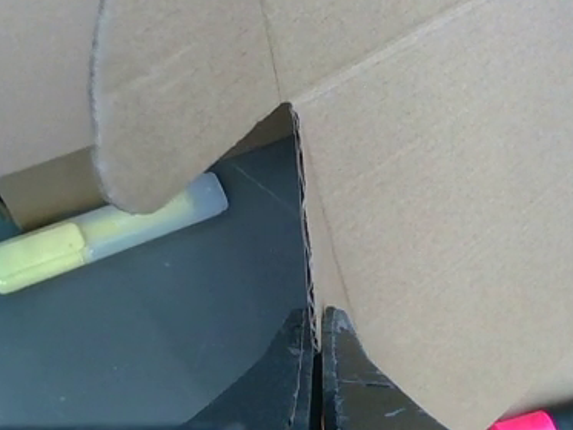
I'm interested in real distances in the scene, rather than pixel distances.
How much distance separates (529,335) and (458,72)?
126mm

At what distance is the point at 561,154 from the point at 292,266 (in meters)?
0.149

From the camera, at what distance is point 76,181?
0.905ft

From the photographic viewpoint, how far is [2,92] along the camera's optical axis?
0.254 metres

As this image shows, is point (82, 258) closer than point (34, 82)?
No

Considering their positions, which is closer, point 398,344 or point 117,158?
point 117,158

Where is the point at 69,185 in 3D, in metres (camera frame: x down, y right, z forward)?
(-0.013, -0.097, 0.275)

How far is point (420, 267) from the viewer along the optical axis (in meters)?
0.192

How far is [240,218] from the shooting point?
326mm

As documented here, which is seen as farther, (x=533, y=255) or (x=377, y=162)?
(x=533, y=255)

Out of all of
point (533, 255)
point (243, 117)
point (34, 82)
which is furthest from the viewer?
point (34, 82)

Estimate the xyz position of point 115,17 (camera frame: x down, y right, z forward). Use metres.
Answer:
(-0.036, -0.031, 0.114)

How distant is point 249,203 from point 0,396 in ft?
0.500

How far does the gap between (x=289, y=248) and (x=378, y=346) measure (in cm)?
14.4

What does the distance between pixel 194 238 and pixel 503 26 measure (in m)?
0.187

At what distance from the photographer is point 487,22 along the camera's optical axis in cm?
18.6

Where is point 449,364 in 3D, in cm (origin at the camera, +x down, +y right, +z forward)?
(5.5, 6.0, 21.7)

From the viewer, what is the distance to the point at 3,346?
281mm

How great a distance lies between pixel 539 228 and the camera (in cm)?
23.2

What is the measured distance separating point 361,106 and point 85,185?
0.165 metres

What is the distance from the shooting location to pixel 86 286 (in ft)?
0.974

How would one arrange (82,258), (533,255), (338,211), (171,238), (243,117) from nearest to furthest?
(243,117) → (338,211) → (533,255) → (82,258) → (171,238)

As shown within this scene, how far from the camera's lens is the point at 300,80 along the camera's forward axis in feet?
0.486
